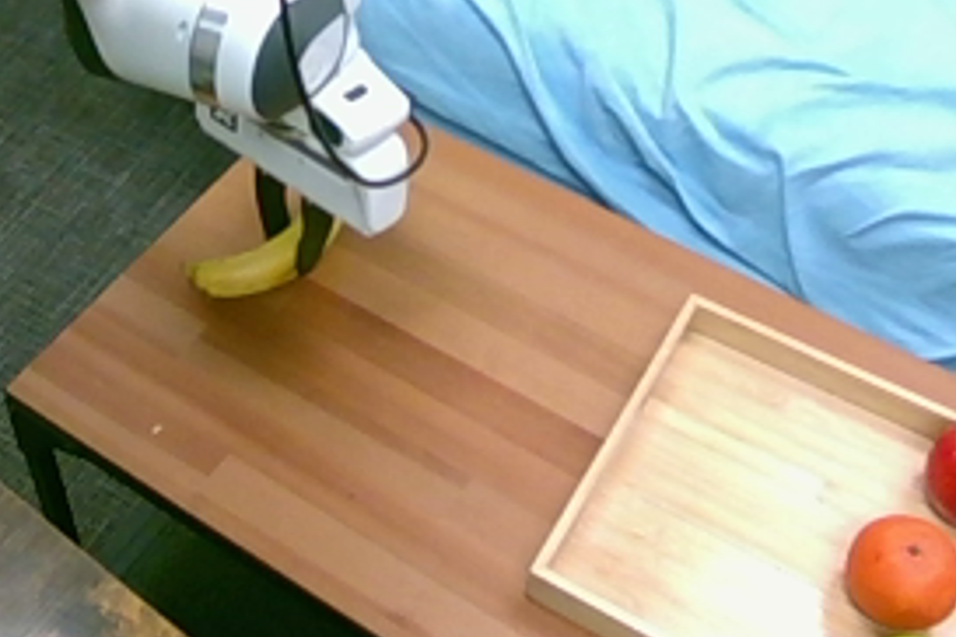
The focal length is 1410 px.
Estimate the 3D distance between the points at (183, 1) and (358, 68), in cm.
17.9
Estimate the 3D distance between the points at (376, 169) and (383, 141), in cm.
2.3
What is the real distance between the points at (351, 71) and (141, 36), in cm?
18.4
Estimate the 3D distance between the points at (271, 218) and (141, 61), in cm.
27.0
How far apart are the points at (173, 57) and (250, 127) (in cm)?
20.1
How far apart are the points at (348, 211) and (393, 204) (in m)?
0.04
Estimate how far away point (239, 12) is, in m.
0.91
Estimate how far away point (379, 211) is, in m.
1.05
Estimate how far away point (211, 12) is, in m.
0.92
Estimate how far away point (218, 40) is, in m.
0.91
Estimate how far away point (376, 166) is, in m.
1.03
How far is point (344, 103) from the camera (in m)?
1.03
